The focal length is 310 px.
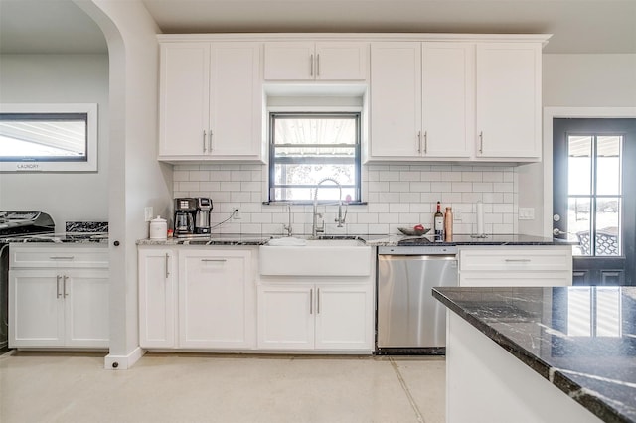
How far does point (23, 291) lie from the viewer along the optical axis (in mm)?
2340

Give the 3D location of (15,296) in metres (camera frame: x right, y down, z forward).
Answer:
(-2.26, 0.64, 2.34)

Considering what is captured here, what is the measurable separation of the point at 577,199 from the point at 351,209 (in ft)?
7.10

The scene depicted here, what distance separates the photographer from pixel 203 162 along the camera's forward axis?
2.81 meters

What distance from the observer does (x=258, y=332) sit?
2340 mm

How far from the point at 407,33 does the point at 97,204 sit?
10.7 feet

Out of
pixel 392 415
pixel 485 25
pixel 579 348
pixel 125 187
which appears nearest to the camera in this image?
pixel 579 348

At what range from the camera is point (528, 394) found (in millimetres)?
628

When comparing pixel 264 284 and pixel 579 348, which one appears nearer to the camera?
pixel 579 348

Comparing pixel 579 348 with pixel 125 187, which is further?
pixel 125 187

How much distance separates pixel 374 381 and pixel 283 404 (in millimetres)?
615

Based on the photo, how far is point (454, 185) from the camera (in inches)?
117

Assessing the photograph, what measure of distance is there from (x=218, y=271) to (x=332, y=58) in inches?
77.1

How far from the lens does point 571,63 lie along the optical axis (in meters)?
3.00

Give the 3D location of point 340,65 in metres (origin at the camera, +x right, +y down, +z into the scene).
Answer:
(0.19, -1.22, 2.60)

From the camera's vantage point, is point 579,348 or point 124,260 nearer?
point 579,348

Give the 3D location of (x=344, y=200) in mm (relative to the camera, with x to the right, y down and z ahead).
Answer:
(254, -110, 3008)

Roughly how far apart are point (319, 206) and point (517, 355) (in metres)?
2.44

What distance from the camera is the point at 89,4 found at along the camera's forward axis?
195 cm

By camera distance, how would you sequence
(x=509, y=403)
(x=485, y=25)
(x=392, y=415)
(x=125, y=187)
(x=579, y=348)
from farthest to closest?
(x=485, y=25), (x=125, y=187), (x=392, y=415), (x=509, y=403), (x=579, y=348)

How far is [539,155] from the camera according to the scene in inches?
103

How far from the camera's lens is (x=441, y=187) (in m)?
2.97

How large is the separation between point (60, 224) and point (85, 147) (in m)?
0.79
